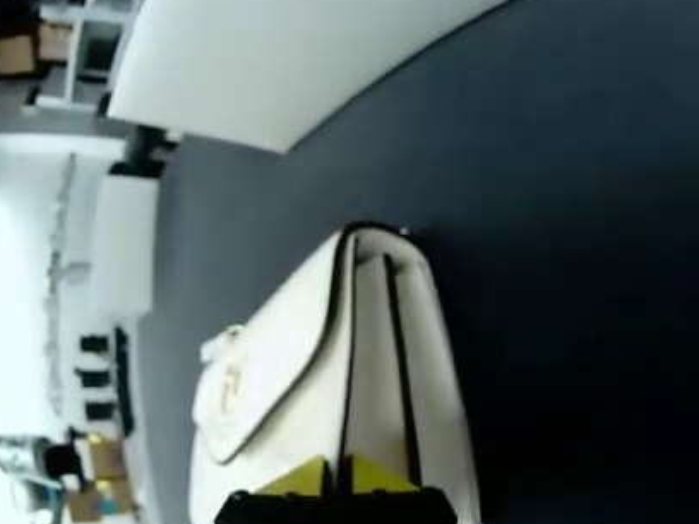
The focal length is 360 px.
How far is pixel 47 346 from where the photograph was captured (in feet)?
5.334

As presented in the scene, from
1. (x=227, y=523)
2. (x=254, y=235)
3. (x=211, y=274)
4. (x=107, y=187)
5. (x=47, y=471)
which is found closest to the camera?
(x=227, y=523)

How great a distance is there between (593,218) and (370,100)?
0.153 metres

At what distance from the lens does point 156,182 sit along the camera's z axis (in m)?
0.761

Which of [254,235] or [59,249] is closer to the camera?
[254,235]

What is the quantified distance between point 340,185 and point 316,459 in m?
0.170

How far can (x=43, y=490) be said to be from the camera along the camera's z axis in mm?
514

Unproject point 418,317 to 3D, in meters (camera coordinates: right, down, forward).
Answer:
(0.028, 0.022, 0.143)

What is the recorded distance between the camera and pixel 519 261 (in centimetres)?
13.5

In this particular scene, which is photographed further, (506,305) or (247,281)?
(247,281)

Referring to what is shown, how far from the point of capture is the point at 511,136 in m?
0.142

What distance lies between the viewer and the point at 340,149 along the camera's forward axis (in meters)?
0.234

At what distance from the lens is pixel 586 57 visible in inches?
4.41

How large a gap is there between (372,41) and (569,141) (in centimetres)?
12.0

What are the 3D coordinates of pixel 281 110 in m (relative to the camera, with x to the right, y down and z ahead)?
(-0.045, -0.106, 0.234)

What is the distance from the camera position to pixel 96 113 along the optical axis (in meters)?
2.346

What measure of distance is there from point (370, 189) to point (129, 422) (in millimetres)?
2171

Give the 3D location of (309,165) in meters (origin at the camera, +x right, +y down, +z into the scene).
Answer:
(-0.029, -0.072, 0.261)

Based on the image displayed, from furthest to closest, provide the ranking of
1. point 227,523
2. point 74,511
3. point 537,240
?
point 74,511
point 537,240
point 227,523

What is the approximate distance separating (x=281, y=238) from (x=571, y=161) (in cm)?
21.2

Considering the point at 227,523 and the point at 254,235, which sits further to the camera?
the point at 254,235

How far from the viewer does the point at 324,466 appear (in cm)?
9.8

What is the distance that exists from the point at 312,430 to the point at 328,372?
0.071 feet
